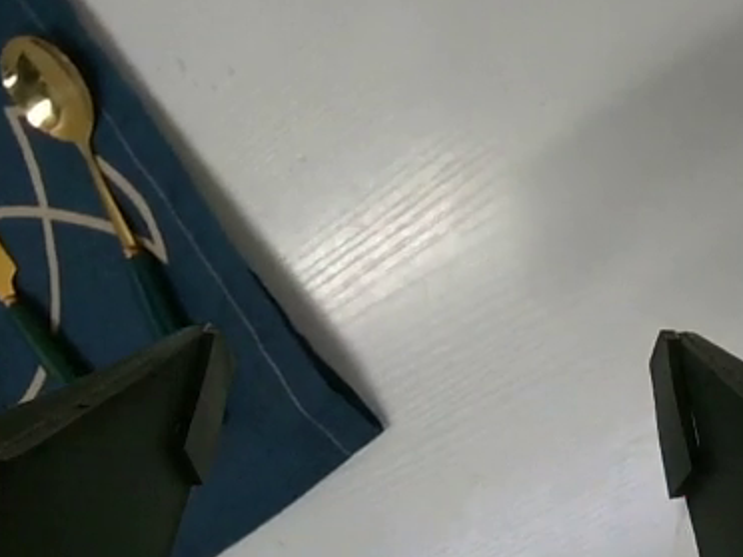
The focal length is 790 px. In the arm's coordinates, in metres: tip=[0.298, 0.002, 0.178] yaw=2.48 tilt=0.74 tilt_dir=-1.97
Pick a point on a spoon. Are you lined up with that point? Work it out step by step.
Spoon: at (42, 84)
Where the gripper would land if lowered vertically: (554, 233)
Offset right in the picture ≈ -0.211 m
Offset up in the picture ≈ 0.059 m
Picture right, in the arm's axes = (cos(yaw), sin(yaw)) = (cos(2.48), sin(2.48)) = (-0.789, 0.614)
Picture up, in the arm's axes = (-sin(yaw), cos(yaw)) = (-0.614, -0.789)
Move = offset right · picture right + offset up · picture up = -0.211 · (-0.789, 0.614) + 0.059 · (-0.614, -0.789) = (0.130, -0.176) m
Goal = tip + move = (0.298, 0.002) + (0.130, -0.176) = (0.428, -0.174) m
Distance to move = √(0.130² + (-0.176)²) = 0.219 m
Lined up (within 0.02 m)? 0.219 ≥ 0.02, so no
